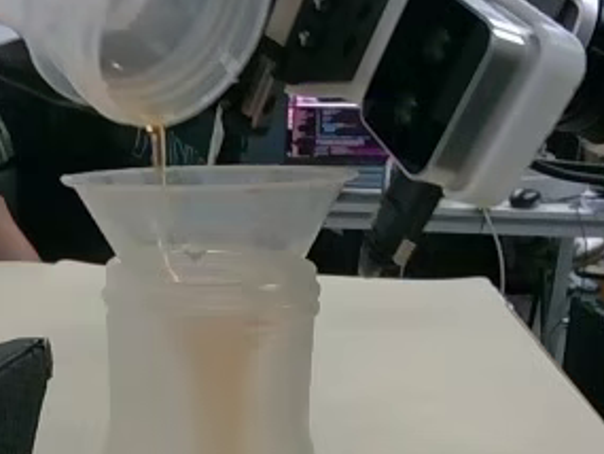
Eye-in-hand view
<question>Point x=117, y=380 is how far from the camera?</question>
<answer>Point x=117, y=380 has a depth from the camera of 0.164 metres.</answer>
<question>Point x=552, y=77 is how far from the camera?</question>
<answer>Point x=552, y=77 has a depth from the camera of 0.205 metres.</answer>
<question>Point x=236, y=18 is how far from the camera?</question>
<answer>Point x=236, y=18 has a depth from the camera of 0.182 metres.</answer>
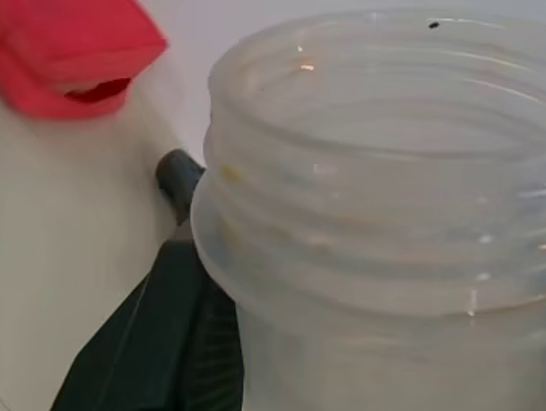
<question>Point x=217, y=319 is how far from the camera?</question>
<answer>Point x=217, y=319 has a depth from the camera of 0.068 metres.</answer>
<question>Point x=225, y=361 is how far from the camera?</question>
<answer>Point x=225, y=361 has a depth from the camera of 0.072 metres.</answer>
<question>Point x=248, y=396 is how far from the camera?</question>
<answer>Point x=248, y=396 has a depth from the camera of 0.081 metres.</answer>
